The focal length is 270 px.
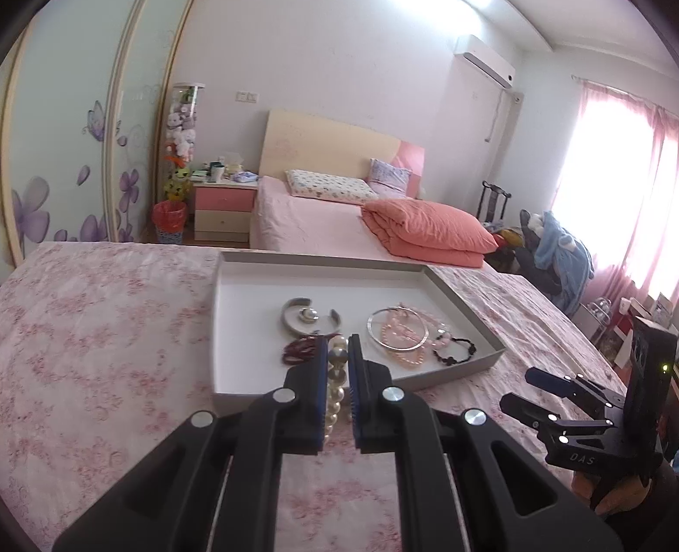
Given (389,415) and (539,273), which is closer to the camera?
(389,415)

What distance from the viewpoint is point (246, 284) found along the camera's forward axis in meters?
0.32

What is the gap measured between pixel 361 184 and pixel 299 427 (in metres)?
2.17

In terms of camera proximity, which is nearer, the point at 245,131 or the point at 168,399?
the point at 168,399

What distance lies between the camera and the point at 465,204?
9.510 feet

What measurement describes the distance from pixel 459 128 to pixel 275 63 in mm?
1940

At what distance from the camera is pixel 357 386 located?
0.08 m

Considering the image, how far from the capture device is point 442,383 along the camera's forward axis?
256 millimetres

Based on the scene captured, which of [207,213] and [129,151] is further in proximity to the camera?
[207,213]

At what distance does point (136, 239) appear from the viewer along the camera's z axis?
147.9 centimetres

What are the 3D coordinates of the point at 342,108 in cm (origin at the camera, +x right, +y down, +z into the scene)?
(2.4, -140.5, 193.0)

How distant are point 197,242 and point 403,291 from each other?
180.4 cm

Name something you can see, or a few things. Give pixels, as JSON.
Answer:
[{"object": "grey tray", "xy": [248, 390]}, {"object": "white pearl bracelet", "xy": [336, 386]}]

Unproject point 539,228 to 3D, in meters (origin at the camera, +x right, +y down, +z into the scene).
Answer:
(1.620, -0.388, 1.703)

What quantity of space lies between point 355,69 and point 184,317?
235.1 cm

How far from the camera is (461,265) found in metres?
1.42

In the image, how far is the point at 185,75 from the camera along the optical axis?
1.36 m

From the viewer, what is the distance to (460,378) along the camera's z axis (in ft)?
0.89
